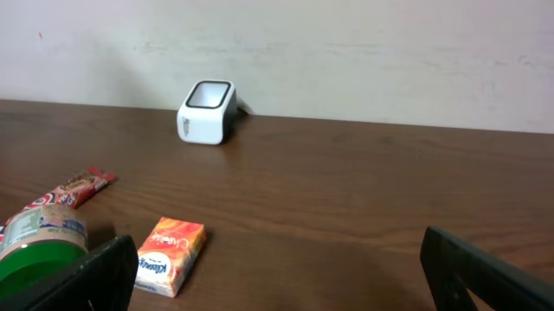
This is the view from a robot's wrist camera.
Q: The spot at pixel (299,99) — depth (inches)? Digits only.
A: 23.6
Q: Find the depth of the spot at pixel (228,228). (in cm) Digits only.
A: 33.7
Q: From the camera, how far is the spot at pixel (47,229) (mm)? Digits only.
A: 252
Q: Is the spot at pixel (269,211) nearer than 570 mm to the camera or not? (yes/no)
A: yes
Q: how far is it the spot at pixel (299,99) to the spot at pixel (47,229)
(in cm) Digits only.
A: 47.3
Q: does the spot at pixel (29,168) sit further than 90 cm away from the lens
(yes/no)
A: no
